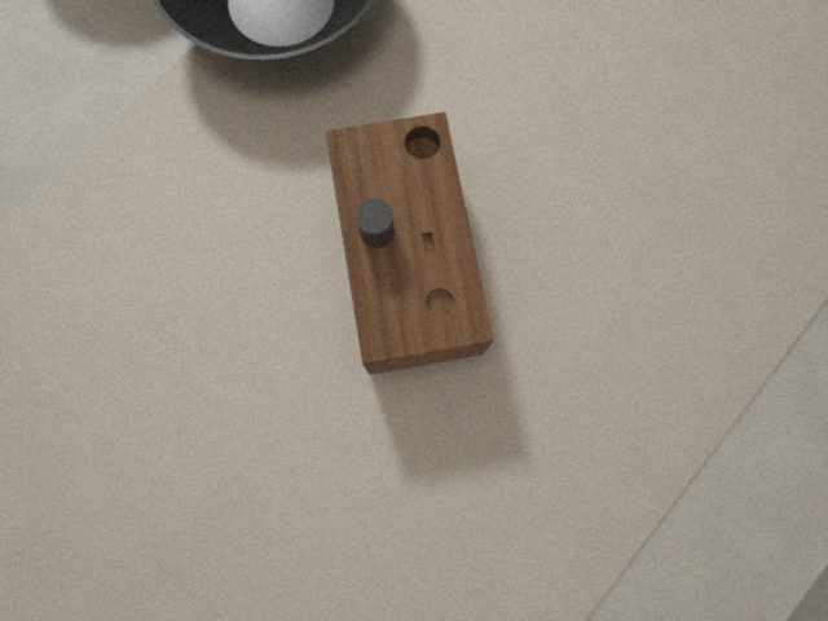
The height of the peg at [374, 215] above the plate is 2 centimetres.
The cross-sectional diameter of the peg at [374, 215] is 2 centimetres.
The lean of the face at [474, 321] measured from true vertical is 90°.
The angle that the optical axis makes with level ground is 78°.
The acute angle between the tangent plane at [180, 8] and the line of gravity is 39°.
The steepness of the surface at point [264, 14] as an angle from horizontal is 0°.
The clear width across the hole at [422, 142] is 2 centimetres.
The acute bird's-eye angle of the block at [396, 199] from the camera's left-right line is 80°.
